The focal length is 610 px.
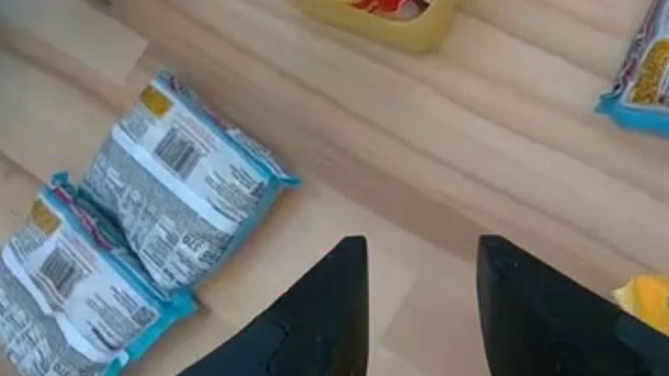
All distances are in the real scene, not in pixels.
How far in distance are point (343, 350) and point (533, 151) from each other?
0.323 metres

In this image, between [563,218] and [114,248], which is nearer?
[563,218]

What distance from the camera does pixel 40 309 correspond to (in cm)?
40.9

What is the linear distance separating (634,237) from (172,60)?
343 millimetres

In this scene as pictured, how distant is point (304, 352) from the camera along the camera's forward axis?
0.214 feet

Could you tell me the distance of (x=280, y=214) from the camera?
0.410m

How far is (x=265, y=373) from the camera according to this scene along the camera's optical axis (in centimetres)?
6.1

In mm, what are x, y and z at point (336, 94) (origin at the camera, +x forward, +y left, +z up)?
(414, -2, 65)

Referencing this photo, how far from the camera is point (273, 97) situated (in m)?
0.428

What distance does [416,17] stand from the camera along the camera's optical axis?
345 millimetres

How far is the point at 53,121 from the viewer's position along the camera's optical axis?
483mm

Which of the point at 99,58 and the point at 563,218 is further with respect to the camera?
the point at 99,58

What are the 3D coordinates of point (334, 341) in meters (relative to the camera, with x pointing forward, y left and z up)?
(0.067, 0.000, -0.017)

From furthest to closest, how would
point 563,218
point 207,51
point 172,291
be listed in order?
point 207,51, point 172,291, point 563,218

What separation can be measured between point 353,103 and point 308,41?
0.059m

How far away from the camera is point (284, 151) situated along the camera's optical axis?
0.418 metres

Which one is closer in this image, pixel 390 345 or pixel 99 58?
pixel 390 345

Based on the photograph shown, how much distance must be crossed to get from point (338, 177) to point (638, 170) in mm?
186

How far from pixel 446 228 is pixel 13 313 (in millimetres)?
292

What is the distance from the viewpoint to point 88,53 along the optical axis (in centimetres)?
48.5

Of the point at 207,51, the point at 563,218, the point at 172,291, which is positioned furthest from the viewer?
the point at 207,51

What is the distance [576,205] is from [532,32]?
11.6 centimetres

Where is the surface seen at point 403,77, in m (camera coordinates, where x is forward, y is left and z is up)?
(0.401, -0.047, 0.075)
